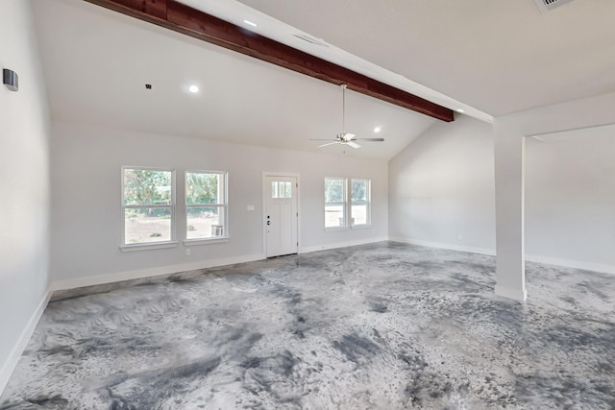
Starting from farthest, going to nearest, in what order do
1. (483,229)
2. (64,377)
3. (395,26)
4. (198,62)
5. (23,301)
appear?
(483,229), (198,62), (23,301), (64,377), (395,26)

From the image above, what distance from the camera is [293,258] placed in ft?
21.4

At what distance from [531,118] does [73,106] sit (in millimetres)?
6511

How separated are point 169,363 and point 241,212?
12.9 feet

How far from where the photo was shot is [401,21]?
1.77 metres

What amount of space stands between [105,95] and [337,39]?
3860mm

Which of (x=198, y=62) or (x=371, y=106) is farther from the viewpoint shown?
(x=371, y=106)

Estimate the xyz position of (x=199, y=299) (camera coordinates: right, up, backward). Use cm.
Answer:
(-157, -136, -402)

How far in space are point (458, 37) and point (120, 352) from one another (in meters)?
3.92

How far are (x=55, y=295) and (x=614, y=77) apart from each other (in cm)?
731

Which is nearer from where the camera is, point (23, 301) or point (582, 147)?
point (23, 301)

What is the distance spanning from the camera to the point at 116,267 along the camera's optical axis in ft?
15.8

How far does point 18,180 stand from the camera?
2.54m

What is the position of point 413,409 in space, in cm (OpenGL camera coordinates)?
(72, -139, -189)

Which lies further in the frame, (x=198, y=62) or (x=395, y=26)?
(x=198, y=62)

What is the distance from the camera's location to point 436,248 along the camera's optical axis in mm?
7617

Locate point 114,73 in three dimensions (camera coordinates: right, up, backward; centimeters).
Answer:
(-264, 180, -380)

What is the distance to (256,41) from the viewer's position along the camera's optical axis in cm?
363

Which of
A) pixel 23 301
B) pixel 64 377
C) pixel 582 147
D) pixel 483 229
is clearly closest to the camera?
pixel 64 377

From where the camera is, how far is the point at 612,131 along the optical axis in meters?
5.02

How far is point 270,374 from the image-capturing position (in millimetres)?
2289

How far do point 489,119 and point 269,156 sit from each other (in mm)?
4677

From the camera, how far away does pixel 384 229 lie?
9.03 meters
